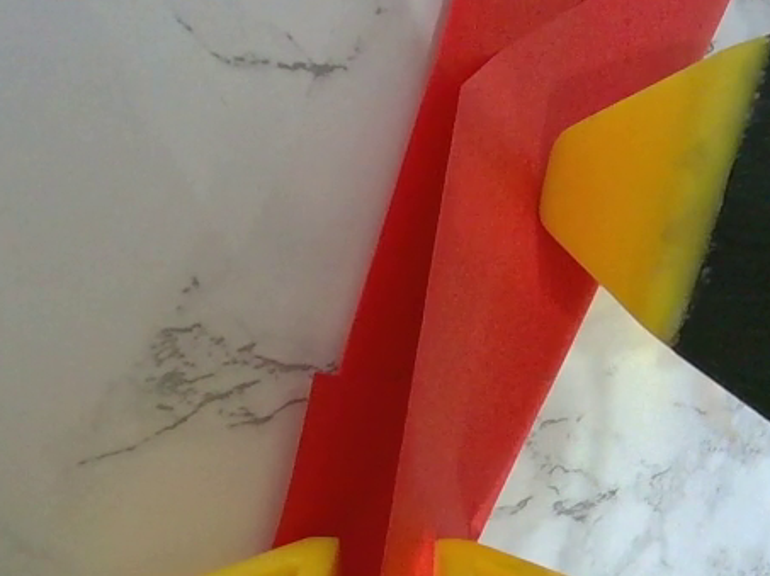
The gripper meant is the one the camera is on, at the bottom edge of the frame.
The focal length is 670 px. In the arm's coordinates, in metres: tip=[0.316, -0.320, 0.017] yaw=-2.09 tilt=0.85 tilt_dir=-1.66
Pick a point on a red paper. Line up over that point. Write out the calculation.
Red paper: pixel (473, 308)
Where the gripper would land: (371, 564)
Offset right in the image ≈ 0.021 m
Offset up in the image ≈ 0.036 m
Image right, in the arm's axes = (cos(yaw), sin(yaw)) = (cos(-2.09), sin(-2.09)) = (-0.496, -0.868)
Image up, in the arm's axes = (-sin(yaw), cos(yaw)) = (0.868, -0.496)
Move = offset right × image right + offset up × image up = 0.021 × (-0.496, -0.868) + 0.036 × (0.868, -0.496) = (0.021, -0.036) m
Goal = tip + move = (0.316, -0.320) + (0.021, -0.036) = (0.337, -0.356) m
Length of the move = √(0.021² + (-0.036)²) = 0.042 m
Lined up to begin with (within 0.02 m)? 0.042 ≥ 0.02, so no
